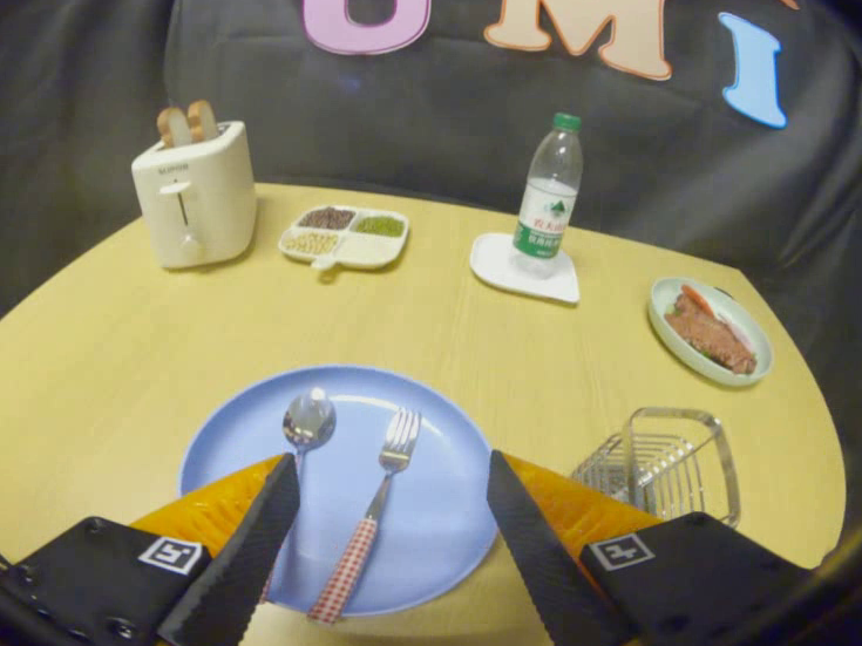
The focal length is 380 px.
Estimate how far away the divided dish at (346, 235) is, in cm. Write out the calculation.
Actual size ≈ 16.6 cm
Edge pixels: (280, 235), (407, 238)
Size in the image = √((407 - 280)² + (238 - 235)²) = 127 px
Distance = focal length × actual size / size in the image = 380 × 16.6 / 127 = 49.7 cm
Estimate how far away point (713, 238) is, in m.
0.56
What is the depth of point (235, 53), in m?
0.53
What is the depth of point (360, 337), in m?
0.36
